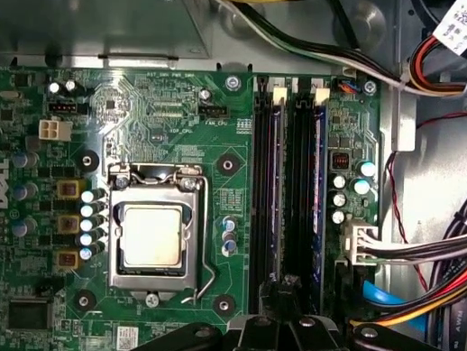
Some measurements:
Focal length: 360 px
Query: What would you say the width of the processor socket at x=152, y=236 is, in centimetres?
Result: Looks like 3.0cm.
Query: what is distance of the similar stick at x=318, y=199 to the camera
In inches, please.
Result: Roughly 6.8in from the viewpoint.
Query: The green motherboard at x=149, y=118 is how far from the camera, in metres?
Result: Roughly 0.190m.
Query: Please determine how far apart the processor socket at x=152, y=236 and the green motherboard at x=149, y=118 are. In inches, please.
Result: Roughly 2.4in.
